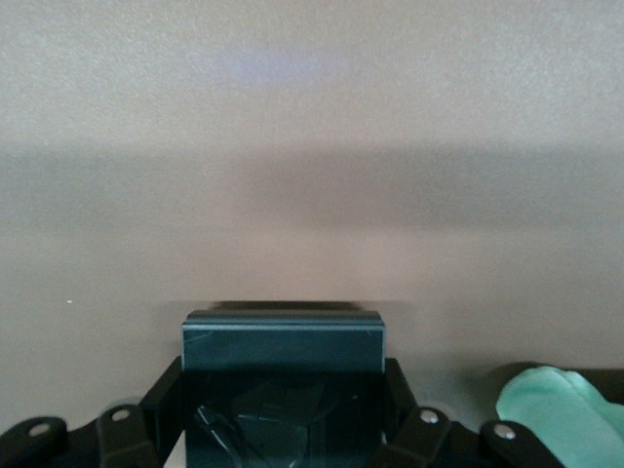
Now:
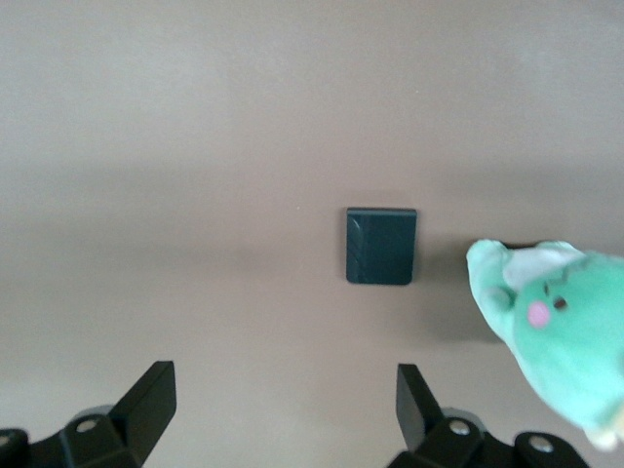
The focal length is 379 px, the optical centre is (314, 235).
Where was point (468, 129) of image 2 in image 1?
[514, 102]
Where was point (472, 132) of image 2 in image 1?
[523, 110]
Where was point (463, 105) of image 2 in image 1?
[504, 35]
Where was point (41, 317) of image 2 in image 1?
out of view
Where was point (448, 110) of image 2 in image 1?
[465, 48]
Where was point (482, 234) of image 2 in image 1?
[531, 359]
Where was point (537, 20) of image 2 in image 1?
out of view
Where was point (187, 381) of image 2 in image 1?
out of view
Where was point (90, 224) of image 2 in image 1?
out of view
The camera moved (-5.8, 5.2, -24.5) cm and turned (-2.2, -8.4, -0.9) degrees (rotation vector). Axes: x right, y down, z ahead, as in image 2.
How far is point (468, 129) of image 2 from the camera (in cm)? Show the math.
In image 1: (514, 102)
Lens distortion: small
With the camera's turn undone = (514, 102) rotated by (2.2, 8.4, 0.9) degrees = (598, 75)
Shift in x = 598 - 468 = 130 px
Pixels from centre = 598 - 314 = 284 px
Depth = (focal length * move right - pixels from centre * move ahead) / shift = (379 * (-5.8) - 284 * (-24.5)) / 130 = (-2198.2 - (-6958)) / 130 = 4759.8 / 130 = 36.6 cm
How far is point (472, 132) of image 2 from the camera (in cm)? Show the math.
In image 1: (523, 110)
Lens distortion: small
With the camera's turn undone = (523, 110) rotated by (2.2, 8.4, 0.9) degrees = (609, 84)
Shift in x = 609 - 472 = 137 px
Pixels from centre = 609 - 314 = 295 px
Depth = (focal length * move right - pixels from centre * move ahead) / shift = (379 * (-5.8) - 295 * (-24.5)) / 137 = (-2198.2 - (-7227.5)) / 137 = 5029.3 / 137 = 36.7 cm
